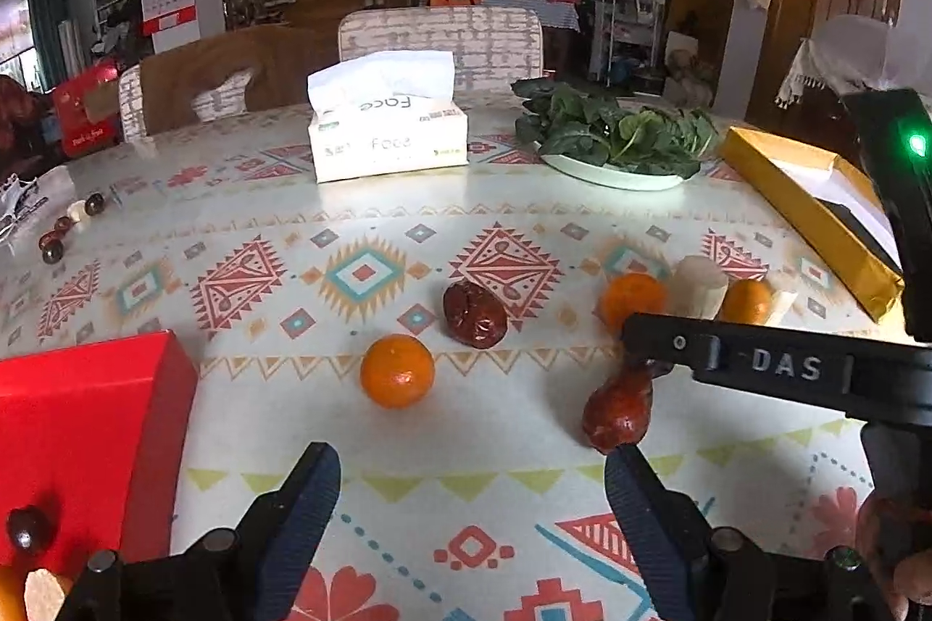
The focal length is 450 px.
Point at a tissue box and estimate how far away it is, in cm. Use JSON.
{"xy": [393, 134], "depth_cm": 34.3}
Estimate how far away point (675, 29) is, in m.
2.76
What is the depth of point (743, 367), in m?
0.10
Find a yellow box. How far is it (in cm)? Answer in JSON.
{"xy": [755, 154], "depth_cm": 38.6}
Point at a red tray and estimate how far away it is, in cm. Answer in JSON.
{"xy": [106, 468], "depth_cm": 16.2}
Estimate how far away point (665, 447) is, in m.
0.19
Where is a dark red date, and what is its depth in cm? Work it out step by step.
Location: (473, 311)
Edge pixels: (456, 338), (490, 292)
Apparent size = √((490 - 456)² + (338 - 292)²) = 57 px
True size ≈ 2.9 cm
Depth = focal length × true size / apparent size = 450 × 2.9 / 57 = 22.9 cm
